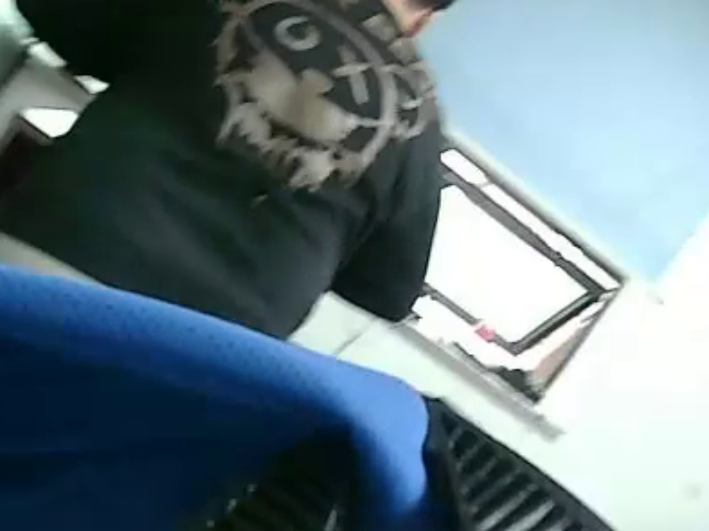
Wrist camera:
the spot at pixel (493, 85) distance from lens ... 2.25 meters
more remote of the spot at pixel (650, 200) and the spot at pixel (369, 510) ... The spot at pixel (650, 200)
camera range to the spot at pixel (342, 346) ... 2.27 meters
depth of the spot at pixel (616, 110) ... 2.30 meters
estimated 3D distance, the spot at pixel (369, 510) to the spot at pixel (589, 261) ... 2.31 meters
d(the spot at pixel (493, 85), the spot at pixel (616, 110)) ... 0.37 meters
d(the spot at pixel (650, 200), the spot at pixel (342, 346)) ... 1.00 meters
